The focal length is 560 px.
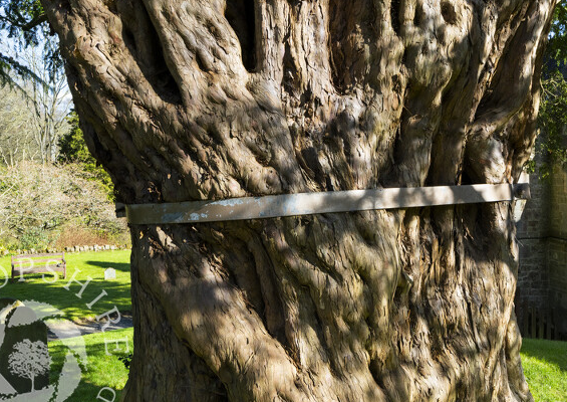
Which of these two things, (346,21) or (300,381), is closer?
(300,381)

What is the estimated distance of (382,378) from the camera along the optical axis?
2.22m

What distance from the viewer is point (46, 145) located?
2703 cm

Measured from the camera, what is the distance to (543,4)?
2.70 metres

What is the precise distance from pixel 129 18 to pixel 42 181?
20181 mm

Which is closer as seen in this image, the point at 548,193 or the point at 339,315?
the point at 339,315

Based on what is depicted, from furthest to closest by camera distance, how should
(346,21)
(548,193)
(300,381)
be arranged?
(548,193)
(346,21)
(300,381)

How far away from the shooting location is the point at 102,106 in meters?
2.28

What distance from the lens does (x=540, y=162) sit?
15.4 m

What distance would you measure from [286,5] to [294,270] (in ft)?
3.55

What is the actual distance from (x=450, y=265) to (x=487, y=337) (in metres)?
0.36

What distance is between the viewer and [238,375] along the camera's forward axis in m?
2.06

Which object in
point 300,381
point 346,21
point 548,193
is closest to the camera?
point 300,381

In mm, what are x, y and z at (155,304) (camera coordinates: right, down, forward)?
(-517, 415, 2318)

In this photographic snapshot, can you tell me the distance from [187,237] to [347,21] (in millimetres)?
1159

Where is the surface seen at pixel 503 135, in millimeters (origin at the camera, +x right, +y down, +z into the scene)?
(1101, -329, 2738)

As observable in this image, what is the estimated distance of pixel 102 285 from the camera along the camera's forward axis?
613 inches

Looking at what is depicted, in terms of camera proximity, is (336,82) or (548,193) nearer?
(336,82)

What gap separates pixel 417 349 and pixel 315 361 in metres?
0.51

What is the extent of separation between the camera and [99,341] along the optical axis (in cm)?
909

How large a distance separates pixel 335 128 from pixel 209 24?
65 centimetres

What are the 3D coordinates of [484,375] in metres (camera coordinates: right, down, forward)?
(0.89, 0.77, 2.47)

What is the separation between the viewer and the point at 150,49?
92.3 inches
